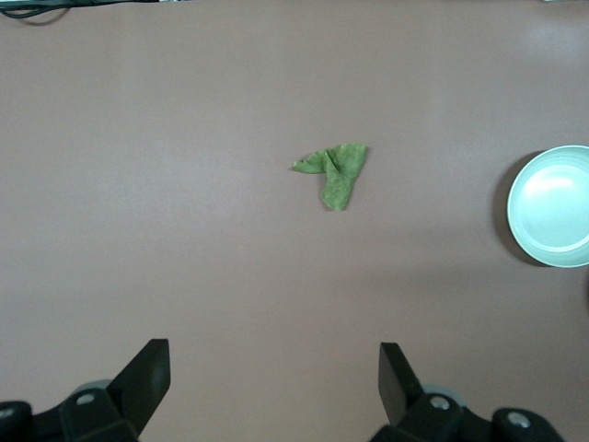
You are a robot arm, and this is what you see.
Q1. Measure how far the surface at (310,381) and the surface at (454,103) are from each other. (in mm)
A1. approximately 538 millimeters

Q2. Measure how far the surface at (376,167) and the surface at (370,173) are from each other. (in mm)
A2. approximately 15 millimeters

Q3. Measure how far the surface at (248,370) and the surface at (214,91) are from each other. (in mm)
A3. approximately 489 millimeters

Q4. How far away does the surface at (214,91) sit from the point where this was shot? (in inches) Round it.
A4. approximately 24 inches

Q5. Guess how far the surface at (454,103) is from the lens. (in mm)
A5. approximately 595 millimeters

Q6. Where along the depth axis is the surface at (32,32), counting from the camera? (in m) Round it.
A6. approximately 0.61 meters

